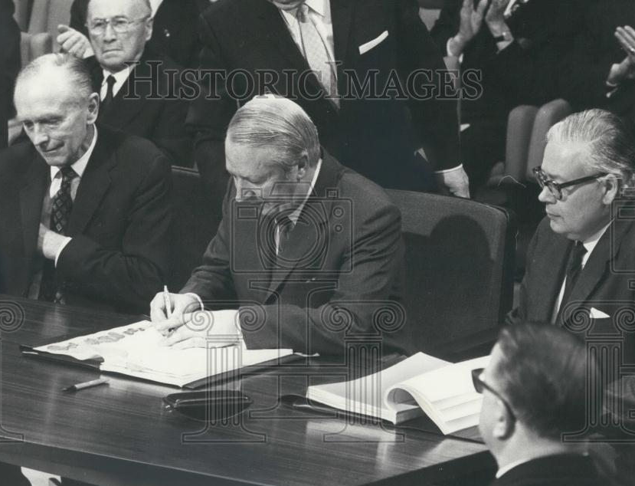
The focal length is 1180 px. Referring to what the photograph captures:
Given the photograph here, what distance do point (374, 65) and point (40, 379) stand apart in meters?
1.44

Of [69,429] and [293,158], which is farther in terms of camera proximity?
[293,158]

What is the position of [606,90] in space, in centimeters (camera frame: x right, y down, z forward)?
(89, -47, 364)

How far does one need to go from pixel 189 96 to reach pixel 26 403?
1.28 m

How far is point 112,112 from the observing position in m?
3.89

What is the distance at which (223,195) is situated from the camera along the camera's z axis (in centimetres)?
378

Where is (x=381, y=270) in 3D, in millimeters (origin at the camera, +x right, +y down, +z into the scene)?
(186, 81, 3421)

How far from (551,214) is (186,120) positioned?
1246 mm

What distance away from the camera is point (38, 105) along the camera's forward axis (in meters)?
3.86

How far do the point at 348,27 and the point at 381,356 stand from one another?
1116mm

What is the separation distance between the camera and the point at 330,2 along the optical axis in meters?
3.75

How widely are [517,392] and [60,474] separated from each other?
116cm

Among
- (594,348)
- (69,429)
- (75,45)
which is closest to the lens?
(69,429)

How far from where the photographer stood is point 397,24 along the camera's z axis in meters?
3.76

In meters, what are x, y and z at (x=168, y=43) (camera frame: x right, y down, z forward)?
(-0.49, -0.66, 3.86)

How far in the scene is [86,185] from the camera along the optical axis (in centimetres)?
385

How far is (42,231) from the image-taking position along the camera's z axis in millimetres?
3913

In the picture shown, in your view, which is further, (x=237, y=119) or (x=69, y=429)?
(x=237, y=119)

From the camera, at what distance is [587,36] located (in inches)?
146

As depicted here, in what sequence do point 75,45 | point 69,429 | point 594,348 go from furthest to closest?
point 75,45 > point 594,348 > point 69,429

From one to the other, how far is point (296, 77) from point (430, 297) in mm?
808

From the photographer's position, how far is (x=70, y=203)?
3.88 metres
